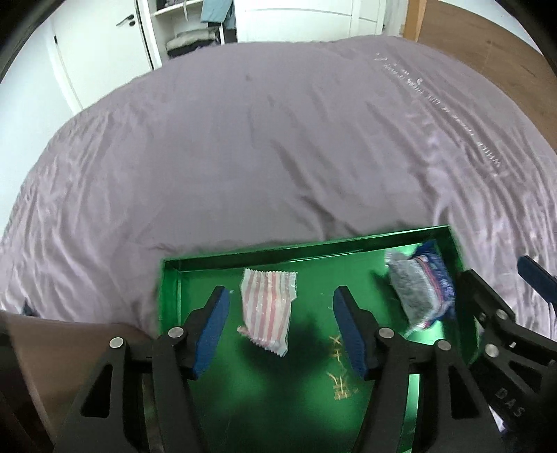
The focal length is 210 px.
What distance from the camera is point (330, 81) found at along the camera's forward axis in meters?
0.36

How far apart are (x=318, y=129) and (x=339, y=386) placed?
30.6cm

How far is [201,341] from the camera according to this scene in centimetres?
7.1

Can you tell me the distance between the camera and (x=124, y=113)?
1.171ft

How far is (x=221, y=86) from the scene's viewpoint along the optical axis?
35.4 centimetres

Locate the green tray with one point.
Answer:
[463, 296]

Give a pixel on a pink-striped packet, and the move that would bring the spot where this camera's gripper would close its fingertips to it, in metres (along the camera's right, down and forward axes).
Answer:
(267, 308), offset (-0.010, 0.025, 0.035)

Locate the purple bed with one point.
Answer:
(261, 150)

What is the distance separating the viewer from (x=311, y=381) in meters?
0.15

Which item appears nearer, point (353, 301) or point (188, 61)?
point (353, 301)

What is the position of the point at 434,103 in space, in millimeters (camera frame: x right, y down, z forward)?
(370, -314, 338)

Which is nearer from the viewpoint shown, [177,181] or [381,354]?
[381,354]

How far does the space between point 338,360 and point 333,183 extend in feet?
0.59

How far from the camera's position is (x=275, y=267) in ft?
0.65

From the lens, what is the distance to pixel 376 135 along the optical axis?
0.27m

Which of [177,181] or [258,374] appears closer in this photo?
[258,374]

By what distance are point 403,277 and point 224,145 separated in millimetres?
260

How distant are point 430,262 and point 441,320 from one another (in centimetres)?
7.4

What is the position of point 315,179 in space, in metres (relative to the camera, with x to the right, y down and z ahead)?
(0.039, -0.060, 0.230)

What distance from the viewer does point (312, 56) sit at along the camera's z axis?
1.491 feet
